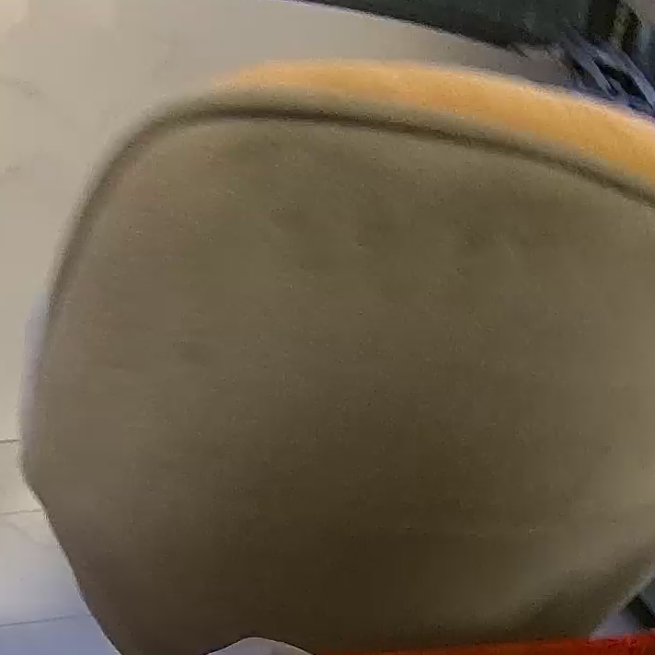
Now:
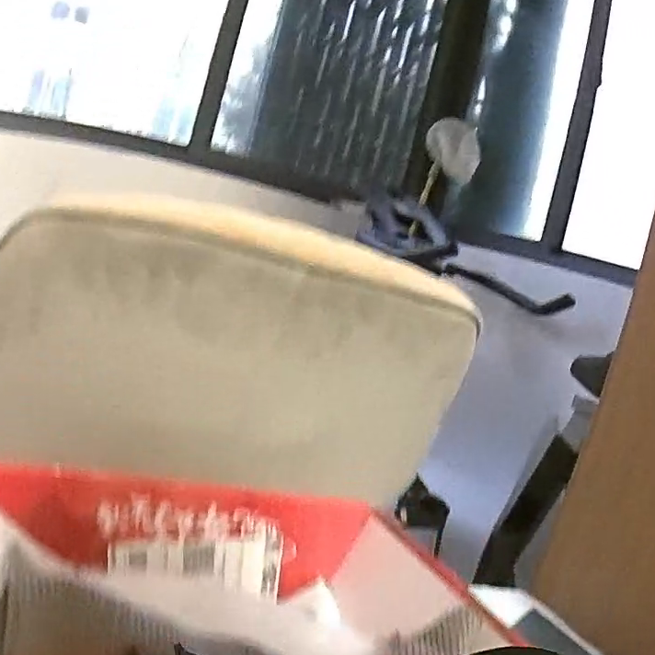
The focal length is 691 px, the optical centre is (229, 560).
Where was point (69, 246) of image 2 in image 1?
[265, 180]
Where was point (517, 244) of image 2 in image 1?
out of view
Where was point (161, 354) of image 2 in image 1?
[461, 388]
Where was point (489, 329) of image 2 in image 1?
out of view
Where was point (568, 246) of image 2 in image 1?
out of view
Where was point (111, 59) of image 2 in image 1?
out of view
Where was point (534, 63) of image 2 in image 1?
out of view
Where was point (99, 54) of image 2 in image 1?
out of view
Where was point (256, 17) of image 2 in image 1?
out of view
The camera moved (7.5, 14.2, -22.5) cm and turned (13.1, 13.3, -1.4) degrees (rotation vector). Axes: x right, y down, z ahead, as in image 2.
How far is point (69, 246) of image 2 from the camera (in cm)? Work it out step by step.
Same point in image 1: (265, 180)
Lens distortion: too large to triangulate
Depth ≈ 40.6 cm
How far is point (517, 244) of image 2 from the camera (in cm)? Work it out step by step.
Same point in image 1: out of view, so can't triangulate
Depth ≈ 161.6 cm
